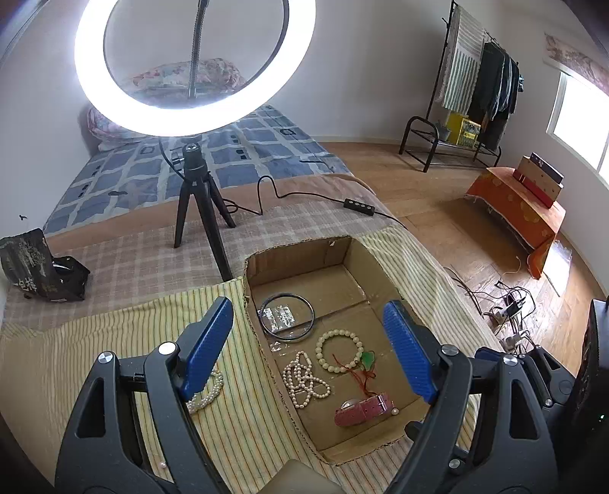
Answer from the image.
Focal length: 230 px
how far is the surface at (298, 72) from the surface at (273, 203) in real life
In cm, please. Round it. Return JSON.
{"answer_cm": 130}
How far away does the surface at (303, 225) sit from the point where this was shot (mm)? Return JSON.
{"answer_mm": 444}
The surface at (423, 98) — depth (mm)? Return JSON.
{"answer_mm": 1687}
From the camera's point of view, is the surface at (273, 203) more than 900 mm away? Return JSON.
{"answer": false}
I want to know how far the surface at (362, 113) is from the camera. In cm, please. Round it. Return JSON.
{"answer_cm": 165}
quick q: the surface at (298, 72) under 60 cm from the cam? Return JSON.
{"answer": false}
